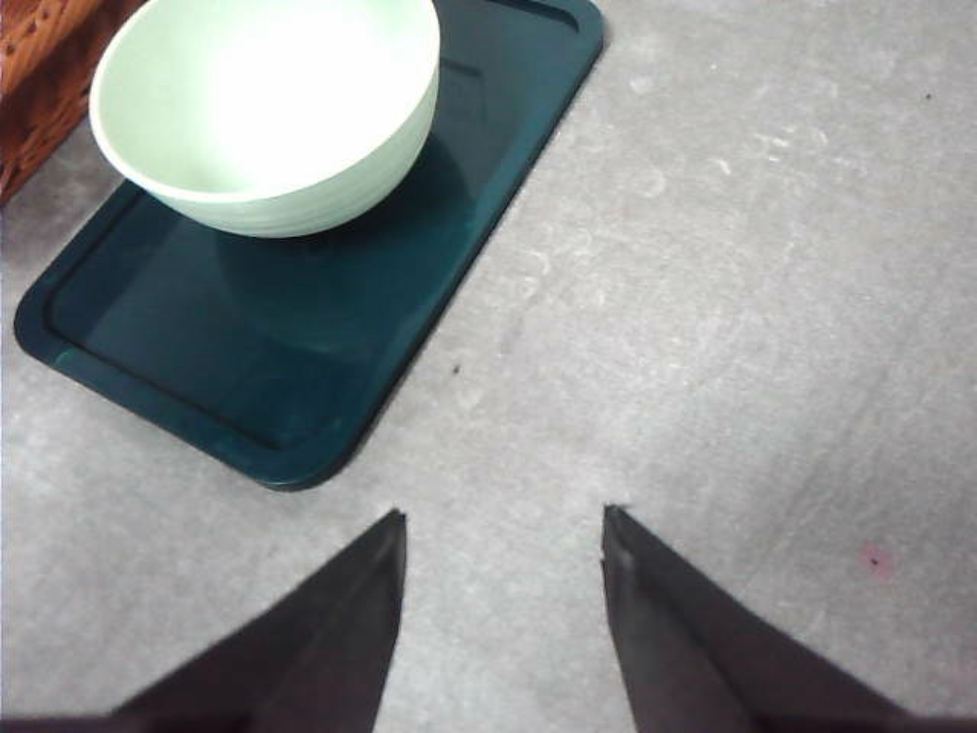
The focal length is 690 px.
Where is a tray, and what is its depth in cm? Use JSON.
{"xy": [304, 344], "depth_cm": 27.5}
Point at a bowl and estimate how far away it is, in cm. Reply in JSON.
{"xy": [269, 107], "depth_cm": 30.4}
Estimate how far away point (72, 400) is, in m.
0.277
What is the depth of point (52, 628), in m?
0.241
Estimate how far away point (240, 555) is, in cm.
24.6
